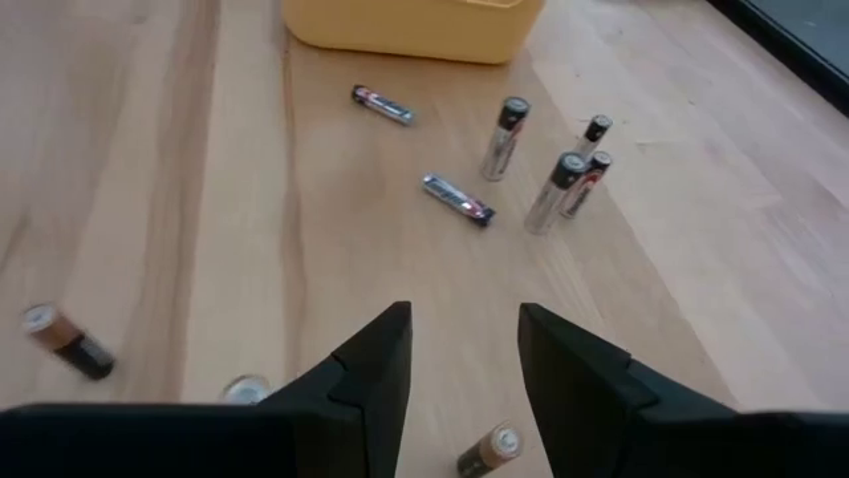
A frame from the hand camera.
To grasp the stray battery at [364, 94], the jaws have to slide left.
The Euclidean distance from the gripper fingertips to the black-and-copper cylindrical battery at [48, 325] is 12cm.
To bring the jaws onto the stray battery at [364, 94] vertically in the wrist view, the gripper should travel 5cm up.
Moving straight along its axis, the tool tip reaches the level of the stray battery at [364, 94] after 19cm.
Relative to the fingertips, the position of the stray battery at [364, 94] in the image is higher.
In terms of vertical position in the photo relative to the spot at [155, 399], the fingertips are further up.
